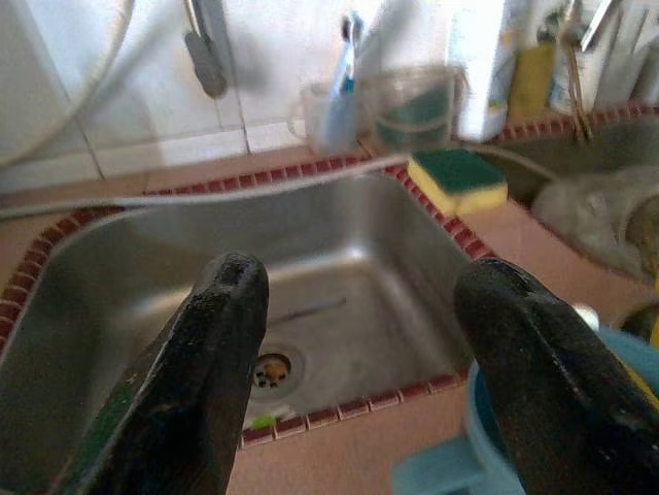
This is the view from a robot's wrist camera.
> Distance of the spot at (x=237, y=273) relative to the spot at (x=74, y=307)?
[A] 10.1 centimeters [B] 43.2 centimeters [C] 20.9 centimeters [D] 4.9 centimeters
B
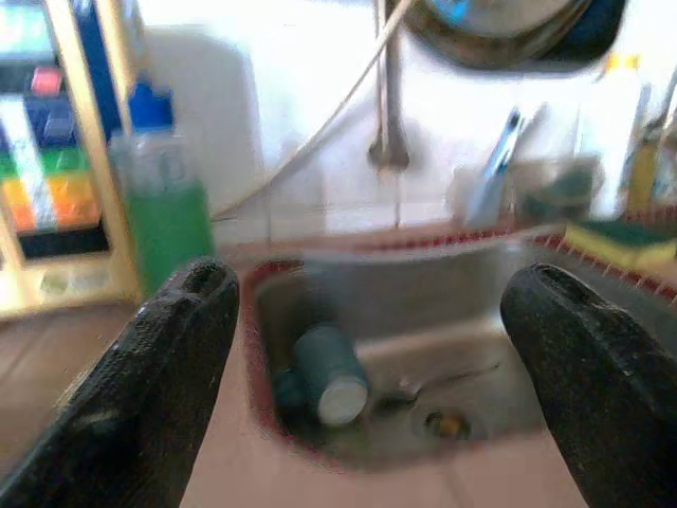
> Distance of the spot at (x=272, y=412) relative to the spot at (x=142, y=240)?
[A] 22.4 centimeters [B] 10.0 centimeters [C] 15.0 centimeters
C
